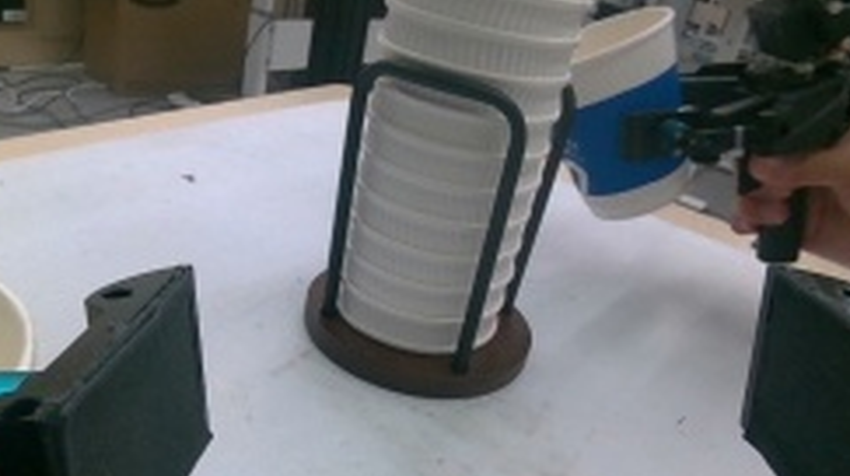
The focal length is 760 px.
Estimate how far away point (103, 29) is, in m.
2.50
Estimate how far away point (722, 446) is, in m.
0.33
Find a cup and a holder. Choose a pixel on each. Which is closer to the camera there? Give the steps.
Cup: at (627, 85), depth ≈ 38.0 cm
Holder: at (466, 372), depth ≈ 32.4 cm
Compare the depths: 32.4 < 38.0
Closer: holder
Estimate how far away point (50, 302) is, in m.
0.33
